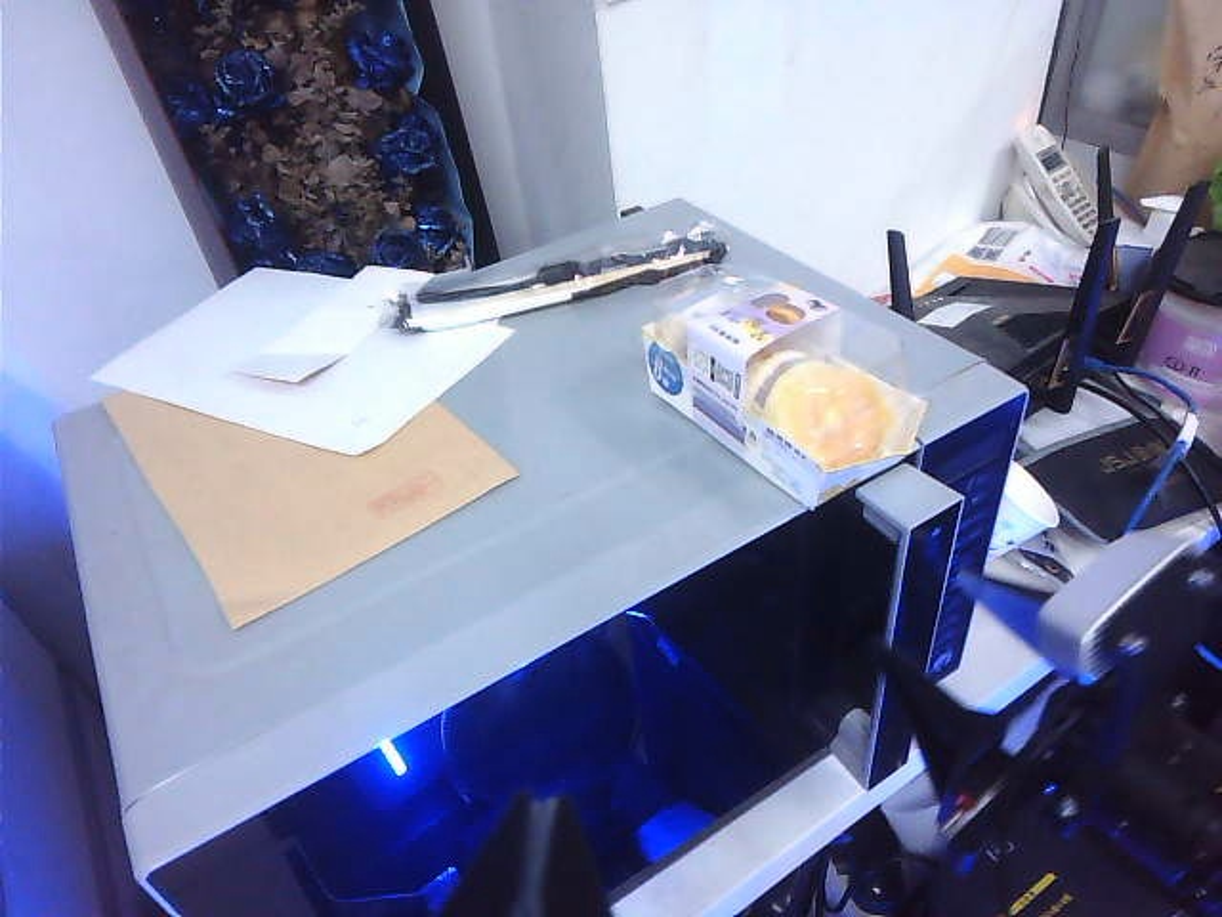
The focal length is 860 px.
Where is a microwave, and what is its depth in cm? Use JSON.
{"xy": [634, 635], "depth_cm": 38.0}
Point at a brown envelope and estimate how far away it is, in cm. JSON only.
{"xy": [277, 514], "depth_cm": 42.1}
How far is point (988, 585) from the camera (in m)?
0.437
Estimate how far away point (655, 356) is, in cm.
44.7
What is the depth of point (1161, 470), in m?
0.672
